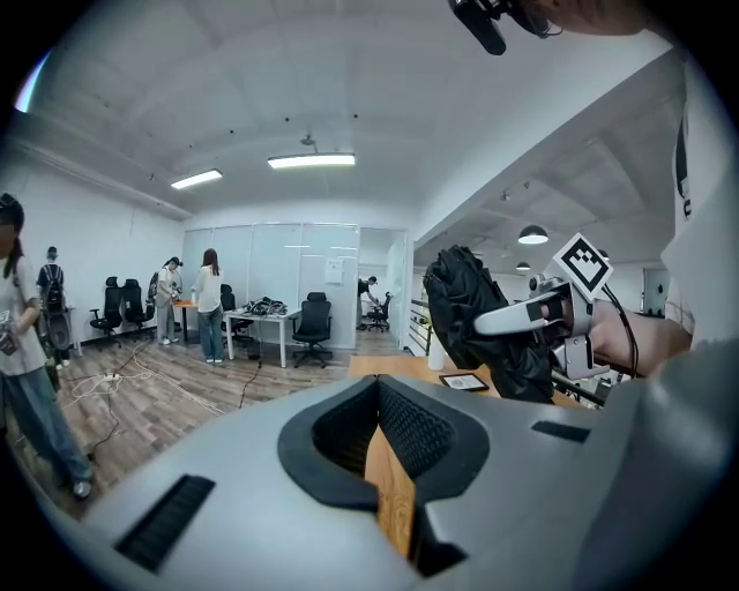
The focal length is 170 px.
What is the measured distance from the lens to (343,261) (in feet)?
10.86

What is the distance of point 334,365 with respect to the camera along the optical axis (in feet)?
8.46

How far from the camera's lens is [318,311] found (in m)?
2.97

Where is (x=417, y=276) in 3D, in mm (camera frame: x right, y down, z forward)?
(1744, -706, 6526)

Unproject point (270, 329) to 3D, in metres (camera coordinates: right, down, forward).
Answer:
(-2.030, 0.700, 3.183)

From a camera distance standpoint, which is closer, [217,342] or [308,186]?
[217,342]

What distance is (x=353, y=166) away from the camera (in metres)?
2.94

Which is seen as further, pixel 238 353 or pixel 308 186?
pixel 308 186

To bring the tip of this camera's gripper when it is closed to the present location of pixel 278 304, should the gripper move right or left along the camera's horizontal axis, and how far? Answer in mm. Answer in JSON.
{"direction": "left", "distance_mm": 1485}

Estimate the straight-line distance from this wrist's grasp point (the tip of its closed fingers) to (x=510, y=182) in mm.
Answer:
1858

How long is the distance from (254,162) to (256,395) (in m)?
3.96

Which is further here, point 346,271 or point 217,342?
point 346,271

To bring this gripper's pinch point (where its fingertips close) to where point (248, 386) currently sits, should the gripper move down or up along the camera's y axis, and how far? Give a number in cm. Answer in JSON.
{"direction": "down", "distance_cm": 102.5}

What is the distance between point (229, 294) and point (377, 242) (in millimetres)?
3045

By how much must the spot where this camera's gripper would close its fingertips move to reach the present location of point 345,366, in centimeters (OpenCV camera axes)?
(-41.3, 106.5, 247.0)

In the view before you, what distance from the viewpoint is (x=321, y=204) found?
127.23 inches

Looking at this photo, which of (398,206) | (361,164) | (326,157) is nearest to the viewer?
(326,157)

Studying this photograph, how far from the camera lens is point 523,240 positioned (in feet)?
8.37

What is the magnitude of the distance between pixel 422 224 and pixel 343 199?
165.8 cm

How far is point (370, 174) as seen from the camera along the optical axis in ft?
10.38

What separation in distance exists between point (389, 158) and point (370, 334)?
3918mm

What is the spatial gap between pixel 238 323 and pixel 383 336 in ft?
10.56

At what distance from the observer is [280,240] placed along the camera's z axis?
3183 mm

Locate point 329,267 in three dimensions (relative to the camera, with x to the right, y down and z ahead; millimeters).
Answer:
(-815, -535, 3287)

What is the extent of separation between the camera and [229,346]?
221.3cm

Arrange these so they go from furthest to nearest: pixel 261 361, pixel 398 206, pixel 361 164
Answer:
pixel 398 206 → pixel 361 164 → pixel 261 361

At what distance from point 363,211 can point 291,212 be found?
1.47 metres
